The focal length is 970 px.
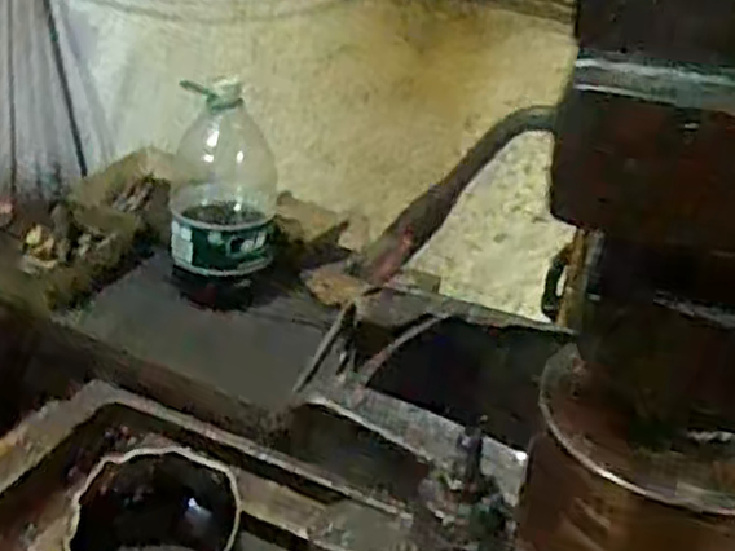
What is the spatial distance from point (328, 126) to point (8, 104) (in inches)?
31.00

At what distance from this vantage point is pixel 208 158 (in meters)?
1.545

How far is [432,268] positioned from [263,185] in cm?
45.0

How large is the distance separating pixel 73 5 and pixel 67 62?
0.126 metres

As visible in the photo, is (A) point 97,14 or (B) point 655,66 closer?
(B) point 655,66

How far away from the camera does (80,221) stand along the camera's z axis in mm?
1727

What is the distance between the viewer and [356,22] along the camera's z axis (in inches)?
70.98

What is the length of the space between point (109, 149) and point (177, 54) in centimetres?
34.3

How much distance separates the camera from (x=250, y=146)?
1.523 meters

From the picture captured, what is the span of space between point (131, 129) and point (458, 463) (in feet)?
5.972

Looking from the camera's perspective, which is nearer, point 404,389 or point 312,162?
point 404,389

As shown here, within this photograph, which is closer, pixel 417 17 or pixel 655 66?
pixel 655 66

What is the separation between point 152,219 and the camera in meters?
1.837

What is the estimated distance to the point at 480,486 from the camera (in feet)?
1.727

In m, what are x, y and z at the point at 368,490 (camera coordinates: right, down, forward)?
(0.000, 0.149, 0.674)

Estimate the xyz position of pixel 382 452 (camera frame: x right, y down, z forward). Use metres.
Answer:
(0.010, 0.127, 0.699)

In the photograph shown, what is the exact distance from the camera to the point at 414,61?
1.764 metres

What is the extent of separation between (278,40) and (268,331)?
58.1 cm

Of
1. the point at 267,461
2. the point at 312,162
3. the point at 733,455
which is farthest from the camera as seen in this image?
the point at 312,162

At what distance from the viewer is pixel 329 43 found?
185.3cm

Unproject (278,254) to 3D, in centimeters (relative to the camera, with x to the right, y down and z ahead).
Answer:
(-15.2, -3.6, 164.8)

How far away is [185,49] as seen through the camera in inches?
78.97

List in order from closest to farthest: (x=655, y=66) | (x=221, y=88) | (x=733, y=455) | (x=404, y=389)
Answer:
(x=655, y=66), (x=733, y=455), (x=404, y=389), (x=221, y=88)
